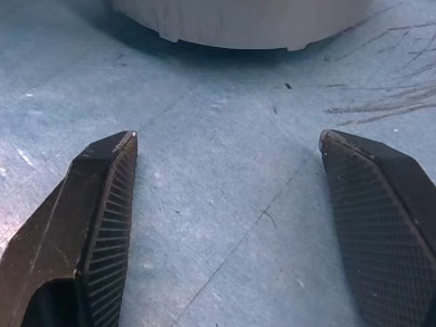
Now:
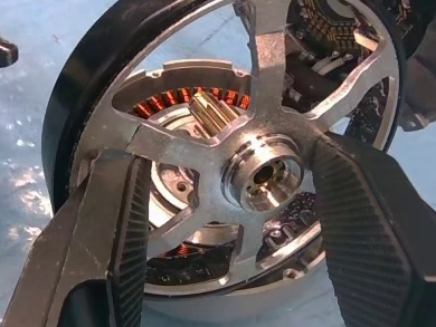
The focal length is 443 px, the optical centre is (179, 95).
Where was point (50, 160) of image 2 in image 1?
on the gripper
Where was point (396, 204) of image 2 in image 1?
on the gripper
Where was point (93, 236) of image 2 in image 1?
on the gripper
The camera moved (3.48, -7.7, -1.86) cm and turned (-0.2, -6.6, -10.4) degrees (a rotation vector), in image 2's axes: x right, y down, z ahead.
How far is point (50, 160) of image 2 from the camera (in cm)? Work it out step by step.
Match in image 1: it moves with the camera, so can't triangulate
Depth by eye: about 8.6 cm
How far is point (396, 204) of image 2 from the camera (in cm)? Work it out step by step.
Match in image 1: it moves with the camera, so can't triangulate
Depth by eye: about 6.7 cm
